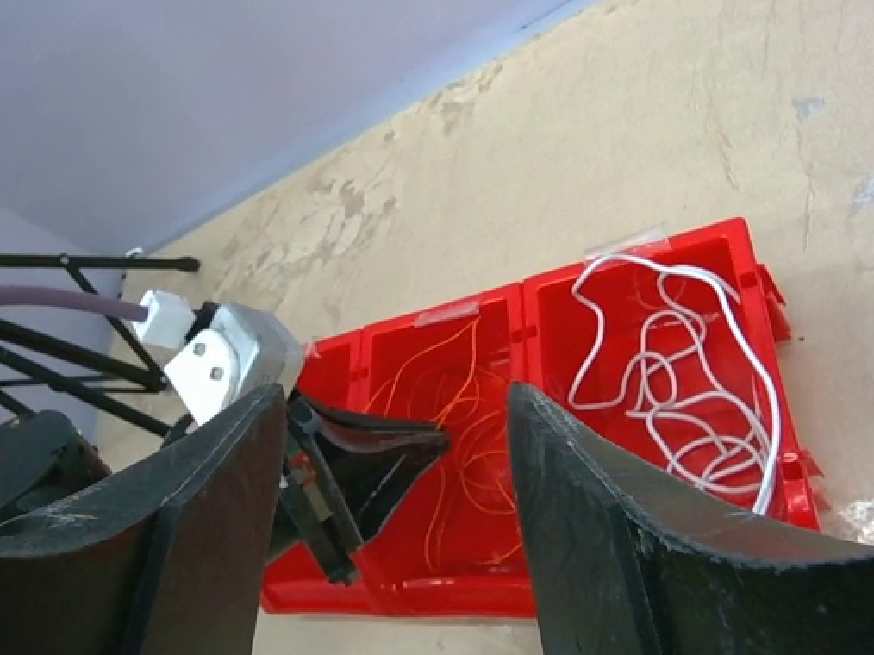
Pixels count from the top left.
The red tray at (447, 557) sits 0.323 m from the gripper's fingertips.
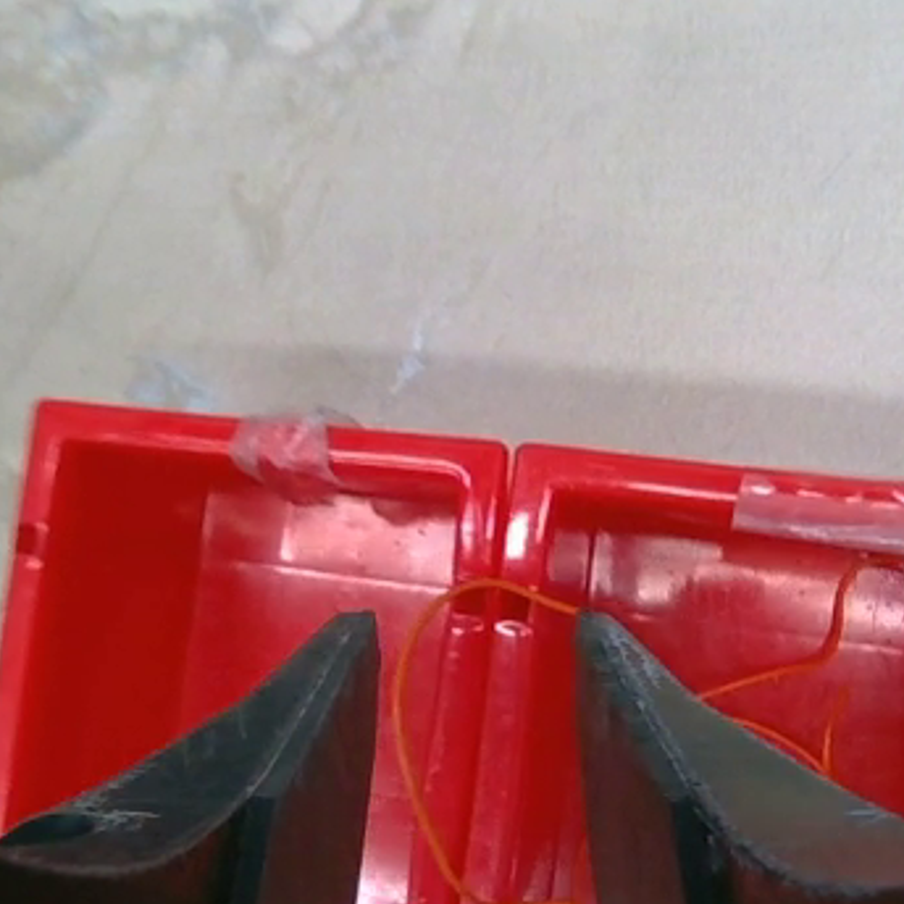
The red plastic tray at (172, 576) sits 0.179 m from the gripper's fingertips.
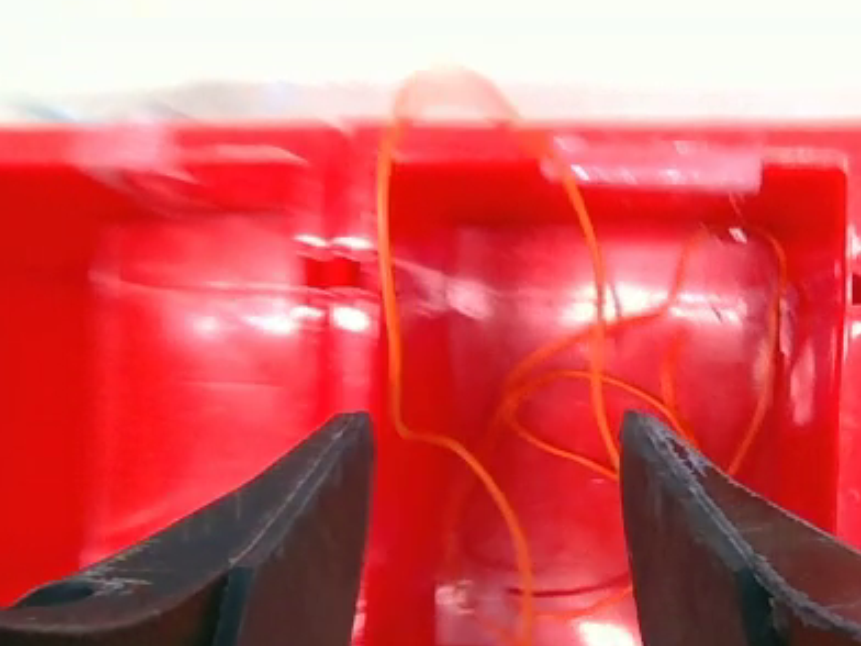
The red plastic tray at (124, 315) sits 0.189 m from the gripper's fingertips.
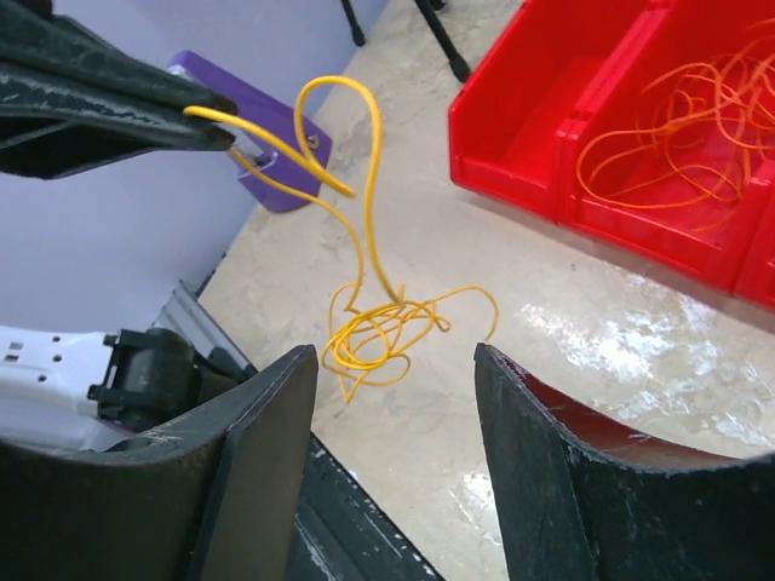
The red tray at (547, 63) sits 0.381 m from the gripper's fingertips.
